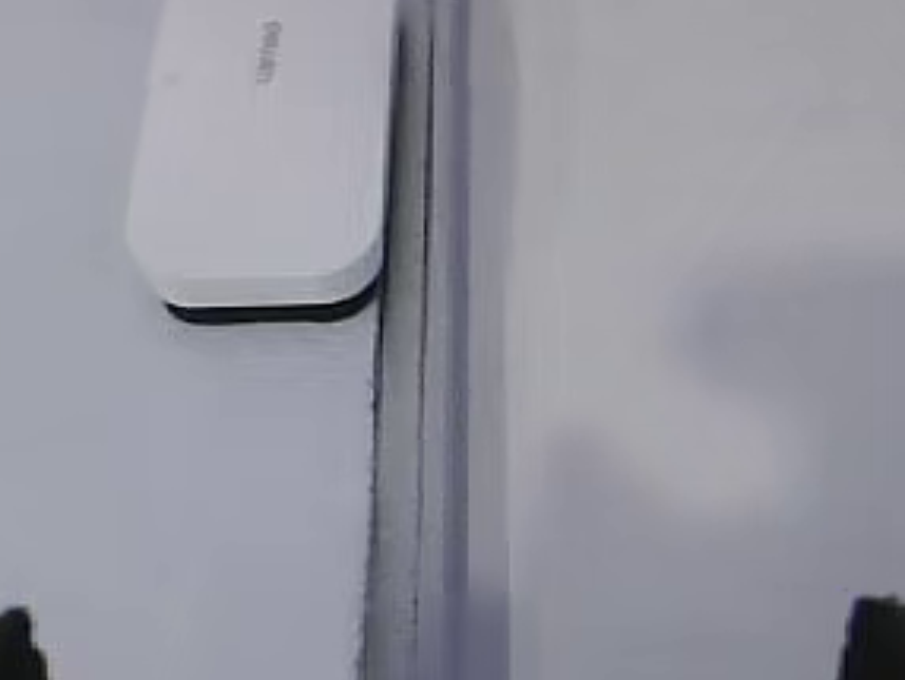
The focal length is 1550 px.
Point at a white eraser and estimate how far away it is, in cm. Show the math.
Position in the image: (257, 210)
Edge pixels: (146, 109), (387, 123)
Size in the image = sqrt((387 - 146)**2 + (123 - 109)**2) = 241 px
Physical size ~ 6.2 cm
Distance from the camera = focal length * physical size / size in the image = 1550 * 6.2 / 241 = 39.9 cm
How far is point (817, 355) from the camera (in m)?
0.370
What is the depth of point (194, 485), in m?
0.352
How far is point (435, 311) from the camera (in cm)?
37.7
